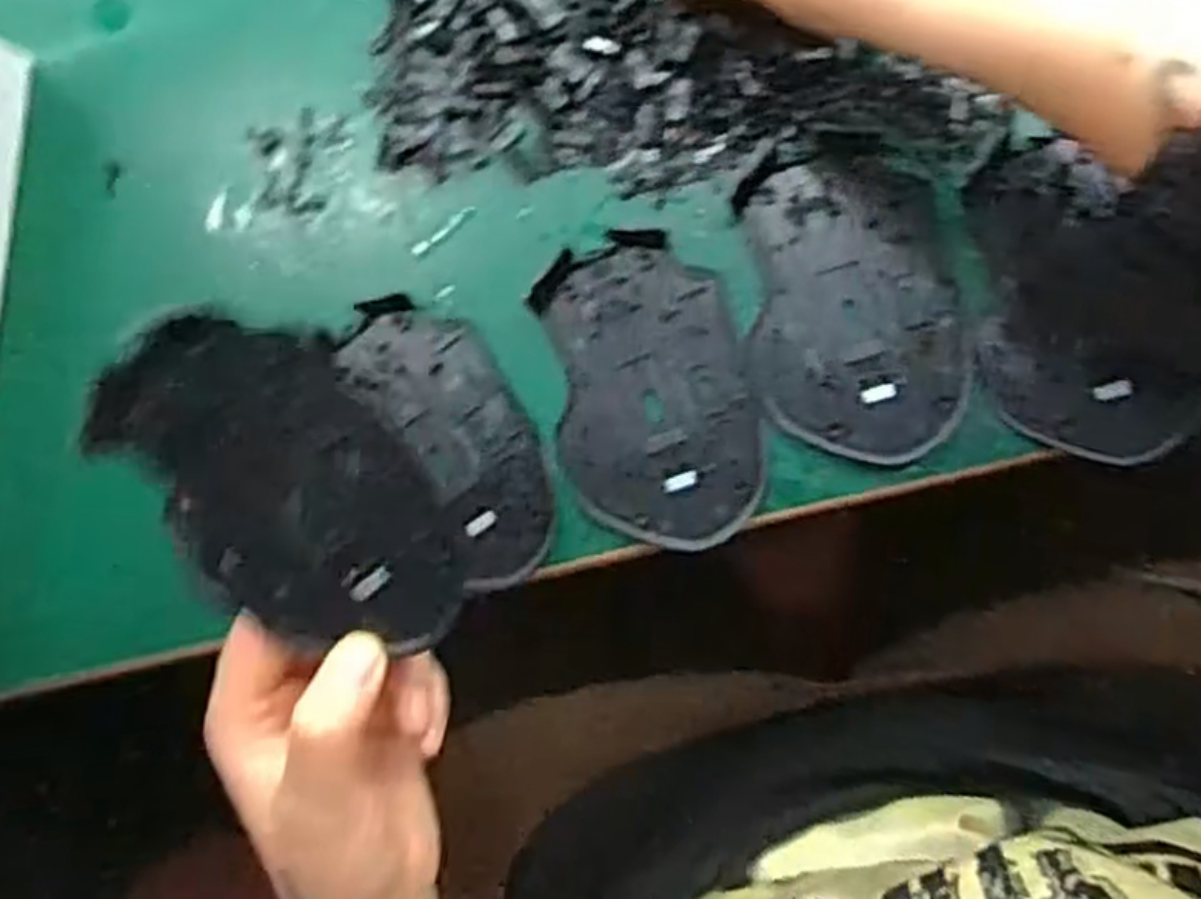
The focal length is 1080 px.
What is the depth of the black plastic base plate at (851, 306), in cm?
38.6
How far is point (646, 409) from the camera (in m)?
0.393
